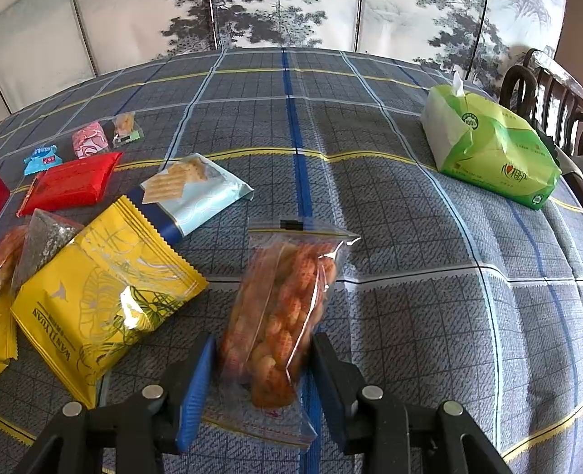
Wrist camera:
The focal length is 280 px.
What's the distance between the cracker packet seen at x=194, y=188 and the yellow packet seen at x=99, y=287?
8.4 cm
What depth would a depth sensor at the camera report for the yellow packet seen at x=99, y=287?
10.6 cm
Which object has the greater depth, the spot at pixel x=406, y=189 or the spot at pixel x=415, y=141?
The spot at pixel x=415, y=141
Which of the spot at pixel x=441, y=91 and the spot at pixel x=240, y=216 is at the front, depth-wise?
The spot at pixel x=240, y=216
